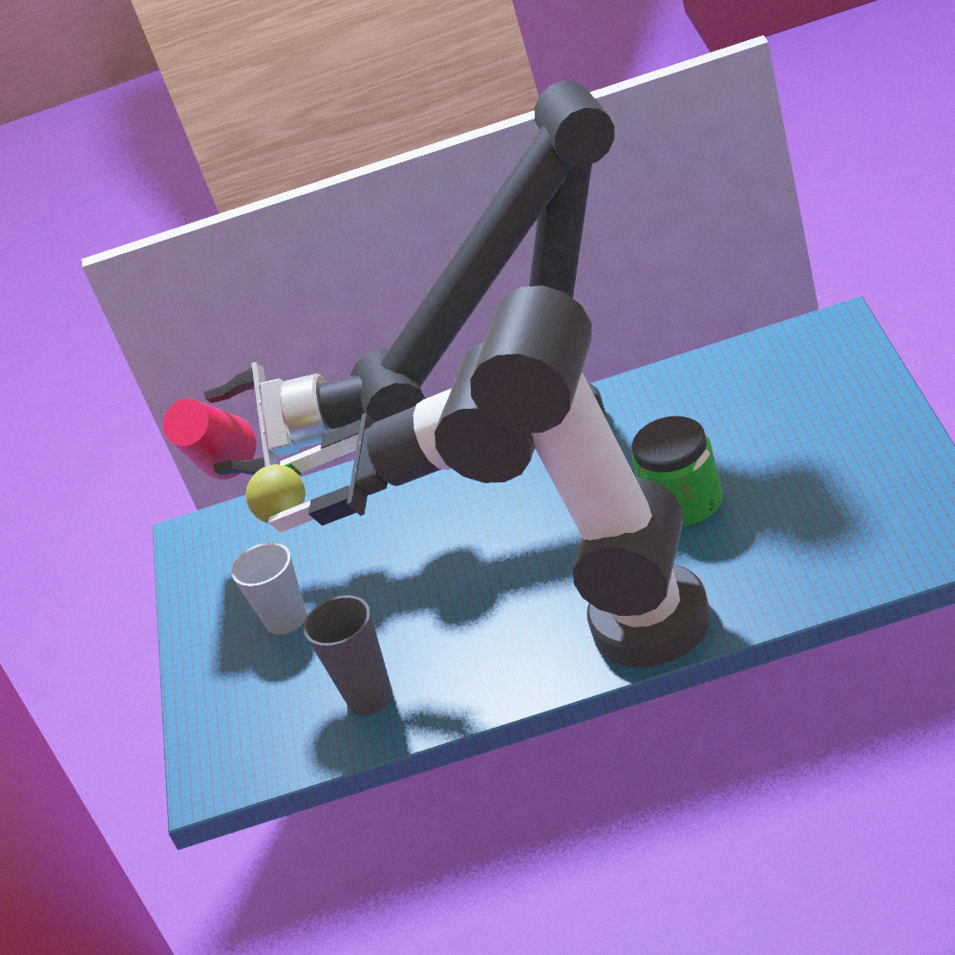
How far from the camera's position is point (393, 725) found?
196.5 cm

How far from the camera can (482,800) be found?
114.78 inches

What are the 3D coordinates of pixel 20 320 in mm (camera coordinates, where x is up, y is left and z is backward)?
(356, 1035, -4385)

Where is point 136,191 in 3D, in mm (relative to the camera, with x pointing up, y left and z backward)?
(696, 831, -4713)

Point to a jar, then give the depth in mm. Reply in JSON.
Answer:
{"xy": [680, 464], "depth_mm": 2020}

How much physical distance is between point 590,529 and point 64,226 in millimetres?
3095

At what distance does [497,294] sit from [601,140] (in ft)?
1.938

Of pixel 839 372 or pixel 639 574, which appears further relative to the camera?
pixel 839 372

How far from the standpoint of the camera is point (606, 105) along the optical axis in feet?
8.051

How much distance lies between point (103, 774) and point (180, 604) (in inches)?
42.21

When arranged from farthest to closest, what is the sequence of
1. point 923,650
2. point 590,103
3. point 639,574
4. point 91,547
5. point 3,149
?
1. point 3,149
2. point 91,547
3. point 923,650
4. point 590,103
5. point 639,574

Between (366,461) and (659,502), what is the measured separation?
290 millimetres

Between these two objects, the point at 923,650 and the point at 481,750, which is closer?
the point at 481,750

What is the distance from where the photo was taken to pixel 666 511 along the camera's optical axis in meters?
1.894

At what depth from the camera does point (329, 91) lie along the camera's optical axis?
148.68 inches

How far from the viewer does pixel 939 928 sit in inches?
99.81

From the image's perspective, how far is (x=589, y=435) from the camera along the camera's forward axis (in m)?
1.792

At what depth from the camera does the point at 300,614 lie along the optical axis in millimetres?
2112
